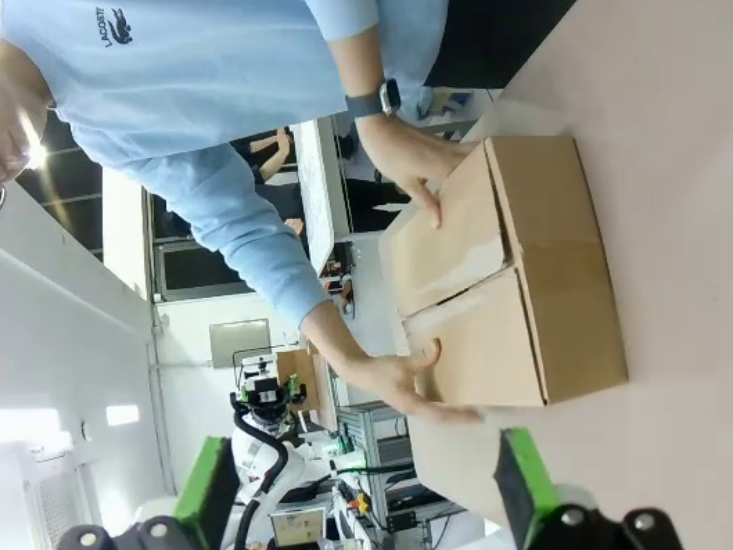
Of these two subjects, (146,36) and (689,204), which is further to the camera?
(146,36)

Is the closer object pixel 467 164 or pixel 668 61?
pixel 668 61

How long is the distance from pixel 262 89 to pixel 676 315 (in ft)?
1.72

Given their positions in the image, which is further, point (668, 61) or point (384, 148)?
point (384, 148)

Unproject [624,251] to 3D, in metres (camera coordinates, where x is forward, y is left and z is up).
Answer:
(0.440, -0.246, 0.024)

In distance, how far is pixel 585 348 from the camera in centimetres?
43.6

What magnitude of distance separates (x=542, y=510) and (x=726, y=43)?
0.36m

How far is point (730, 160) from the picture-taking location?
0.30m

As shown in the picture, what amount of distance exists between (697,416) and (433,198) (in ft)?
1.17

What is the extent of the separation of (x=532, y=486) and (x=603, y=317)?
1.266ft

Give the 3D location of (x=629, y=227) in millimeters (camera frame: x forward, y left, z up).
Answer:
(432, -248, 46)

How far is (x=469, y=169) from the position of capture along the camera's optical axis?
49.4cm

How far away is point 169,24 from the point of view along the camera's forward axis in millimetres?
491

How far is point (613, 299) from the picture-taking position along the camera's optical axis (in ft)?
1.48

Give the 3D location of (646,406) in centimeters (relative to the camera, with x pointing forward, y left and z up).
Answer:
(41.9, -26.8, -12.1)

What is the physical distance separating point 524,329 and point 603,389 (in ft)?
0.44

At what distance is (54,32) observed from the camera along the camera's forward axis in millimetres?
473

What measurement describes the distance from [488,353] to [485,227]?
130 mm

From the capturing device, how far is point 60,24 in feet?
1.53

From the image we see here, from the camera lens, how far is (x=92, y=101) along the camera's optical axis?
55.8 cm

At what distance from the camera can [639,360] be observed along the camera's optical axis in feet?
1.40
